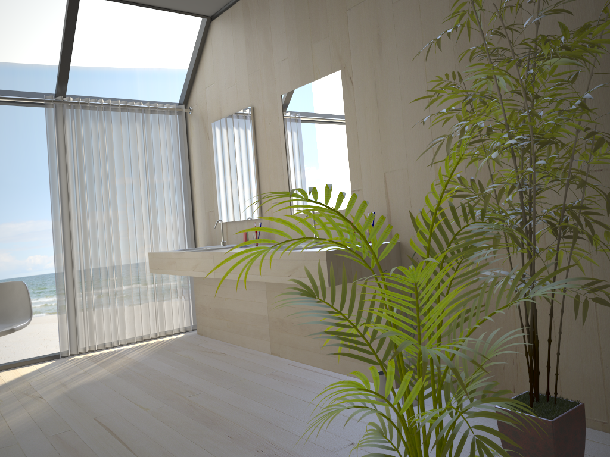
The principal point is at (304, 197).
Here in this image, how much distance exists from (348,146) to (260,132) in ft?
3.29

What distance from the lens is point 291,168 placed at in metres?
3.72

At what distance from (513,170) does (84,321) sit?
362 centimetres

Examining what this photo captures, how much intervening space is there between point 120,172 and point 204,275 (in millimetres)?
1431

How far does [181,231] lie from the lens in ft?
15.8

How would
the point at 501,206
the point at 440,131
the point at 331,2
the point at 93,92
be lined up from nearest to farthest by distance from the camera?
1. the point at 501,206
2. the point at 440,131
3. the point at 331,2
4. the point at 93,92

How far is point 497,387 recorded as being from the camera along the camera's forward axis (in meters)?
2.47

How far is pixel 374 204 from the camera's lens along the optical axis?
3067mm

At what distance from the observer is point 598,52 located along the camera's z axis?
60.2 inches

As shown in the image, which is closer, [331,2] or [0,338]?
[331,2]

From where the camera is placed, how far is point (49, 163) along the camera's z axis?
13.8 ft

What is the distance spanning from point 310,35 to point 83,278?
265 cm

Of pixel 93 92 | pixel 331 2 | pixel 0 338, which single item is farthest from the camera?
pixel 93 92

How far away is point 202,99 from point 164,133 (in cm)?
46

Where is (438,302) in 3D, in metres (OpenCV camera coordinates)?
(0.34, 0.27, 1.35)

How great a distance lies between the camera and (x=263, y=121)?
156 inches

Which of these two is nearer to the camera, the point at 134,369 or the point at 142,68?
the point at 134,369

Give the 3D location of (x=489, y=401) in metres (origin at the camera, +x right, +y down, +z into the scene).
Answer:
(0.39, 0.43, 1.12)

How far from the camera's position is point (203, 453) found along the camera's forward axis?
2196mm

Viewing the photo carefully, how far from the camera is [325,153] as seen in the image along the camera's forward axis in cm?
341

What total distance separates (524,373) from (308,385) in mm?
1183

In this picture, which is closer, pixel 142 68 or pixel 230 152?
pixel 230 152

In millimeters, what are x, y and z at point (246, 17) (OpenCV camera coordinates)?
(-452, -1397, 4104)
